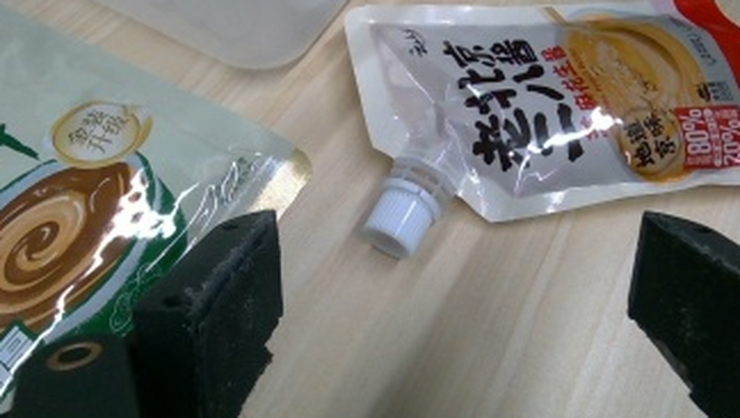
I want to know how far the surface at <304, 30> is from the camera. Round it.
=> Approximately 17 centimetres.
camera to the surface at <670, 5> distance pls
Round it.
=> Around 20 centimetres.
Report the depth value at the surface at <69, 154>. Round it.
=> Roughly 16 centimetres from the viewpoint.
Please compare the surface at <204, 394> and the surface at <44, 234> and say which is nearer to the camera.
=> The surface at <204, 394>, by the look of it.
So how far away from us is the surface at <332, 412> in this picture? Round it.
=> Looks like 14 centimetres.
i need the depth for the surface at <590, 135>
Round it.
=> I'd estimate 16 centimetres.
